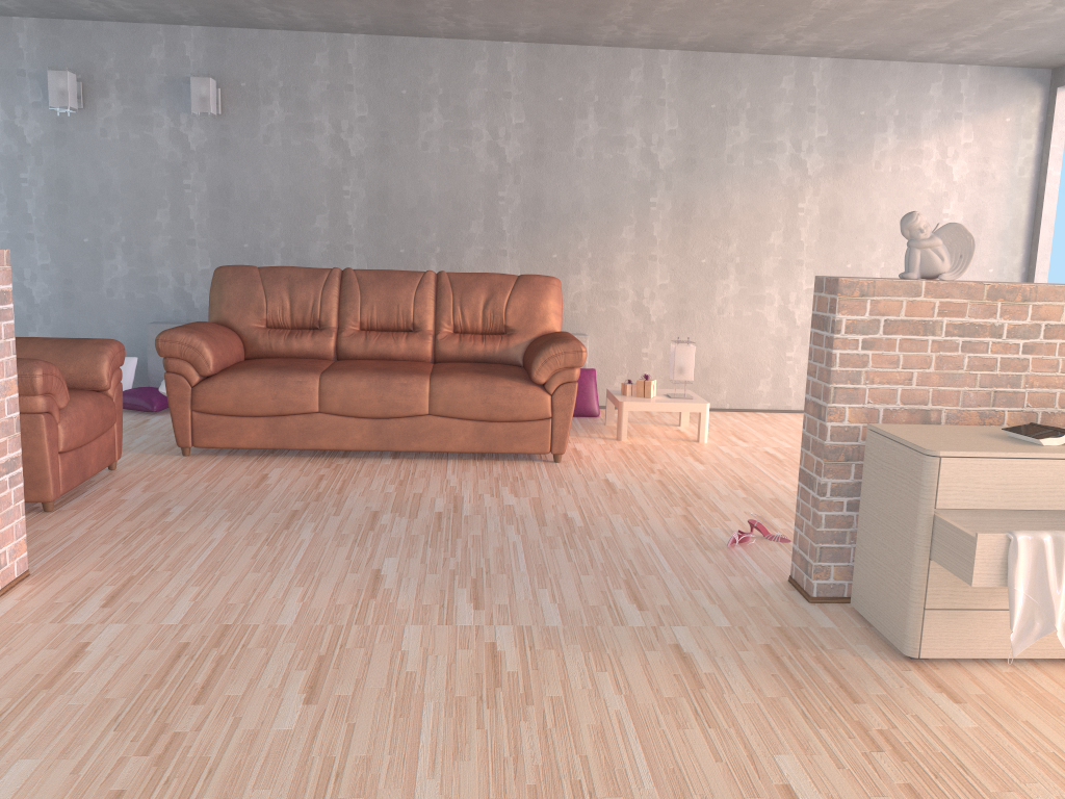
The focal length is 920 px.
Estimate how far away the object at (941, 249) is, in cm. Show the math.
Opposite edges: (906, 245), (974, 245)
Real span ≈ 21.7 cm
Apparent span = 974 - 906 = 68 px
Distance = focal length * real span / apparent span = 920 * 21.7 / 68 = 293.6 cm
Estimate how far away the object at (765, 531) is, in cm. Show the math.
Opposite edges: (747, 521), (790, 541)
Real span ≈ 19.1 cm
Apparent span = sqrt((790 - 747)^2 + (541 - 521)^2) = 47 px
Distance = focal length * real span / apparent span = 920 * 19.1 / 47 = 373.9 cm
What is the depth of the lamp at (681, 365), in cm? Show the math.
Opposite edges: (683, 340), (679, 398)
Real span ≈ 35.6 cm
Apparent span = sqrt((683 - 679)^2 + (398 - 340)^2) = 58 px
Distance = focal length * real span / apparent span = 920 * 35.6 / 58 = 564.7 cm
